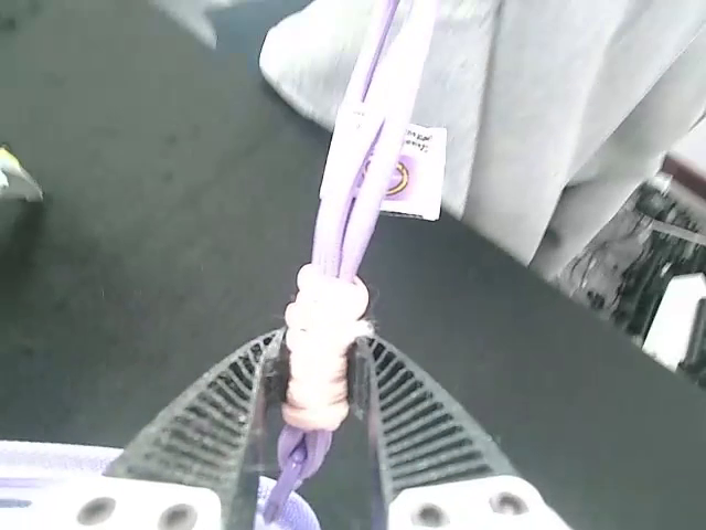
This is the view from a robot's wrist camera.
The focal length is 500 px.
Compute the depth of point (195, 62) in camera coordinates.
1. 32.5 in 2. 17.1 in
2
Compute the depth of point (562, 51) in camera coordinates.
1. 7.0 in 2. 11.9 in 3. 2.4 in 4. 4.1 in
2
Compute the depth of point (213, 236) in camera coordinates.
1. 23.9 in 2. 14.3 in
2
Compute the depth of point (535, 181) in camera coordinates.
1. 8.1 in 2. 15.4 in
2
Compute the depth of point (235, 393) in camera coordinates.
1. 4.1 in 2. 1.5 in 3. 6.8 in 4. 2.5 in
1
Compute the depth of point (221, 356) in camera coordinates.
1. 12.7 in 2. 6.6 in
1
